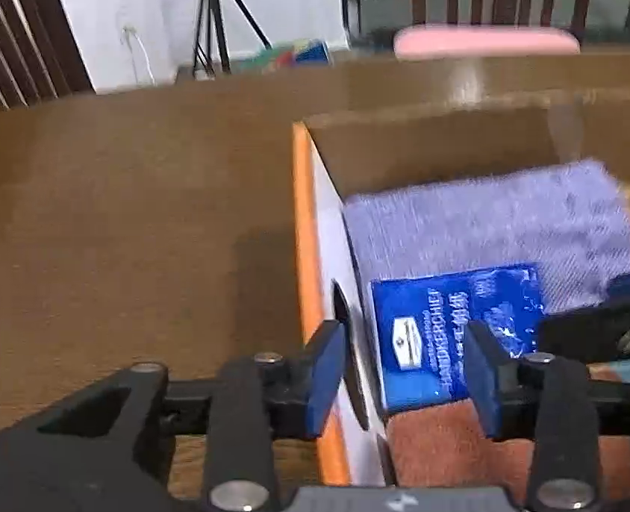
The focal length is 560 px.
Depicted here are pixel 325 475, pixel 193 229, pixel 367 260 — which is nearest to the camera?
pixel 325 475

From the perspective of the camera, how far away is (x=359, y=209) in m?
0.286

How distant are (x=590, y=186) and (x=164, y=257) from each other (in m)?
0.238

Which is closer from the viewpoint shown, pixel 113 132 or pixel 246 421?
pixel 246 421

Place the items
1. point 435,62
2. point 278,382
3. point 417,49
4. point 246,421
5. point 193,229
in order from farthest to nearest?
point 417,49
point 435,62
point 193,229
point 278,382
point 246,421

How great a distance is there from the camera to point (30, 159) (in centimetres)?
39.8

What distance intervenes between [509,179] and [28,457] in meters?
0.260

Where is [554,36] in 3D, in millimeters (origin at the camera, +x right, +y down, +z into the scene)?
(466, -433, 969)

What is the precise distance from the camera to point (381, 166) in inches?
11.51

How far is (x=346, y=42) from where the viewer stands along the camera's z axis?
181.1 cm

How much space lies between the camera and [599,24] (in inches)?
71.80

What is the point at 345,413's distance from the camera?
176mm

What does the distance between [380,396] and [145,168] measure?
23.7cm

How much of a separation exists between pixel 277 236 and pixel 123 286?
0.094 metres

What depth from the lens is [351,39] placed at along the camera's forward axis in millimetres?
1804

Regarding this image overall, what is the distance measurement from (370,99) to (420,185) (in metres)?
0.128

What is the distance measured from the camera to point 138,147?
39.0 centimetres

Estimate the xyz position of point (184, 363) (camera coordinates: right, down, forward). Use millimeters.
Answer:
(-65, 54, 269)

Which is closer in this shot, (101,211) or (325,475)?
(325,475)

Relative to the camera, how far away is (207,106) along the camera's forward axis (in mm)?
415

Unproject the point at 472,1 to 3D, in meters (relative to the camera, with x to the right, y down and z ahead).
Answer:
(0.312, -0.519, 1.020)

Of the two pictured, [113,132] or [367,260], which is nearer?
[367,260]

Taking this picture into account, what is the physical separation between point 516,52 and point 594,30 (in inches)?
70.05
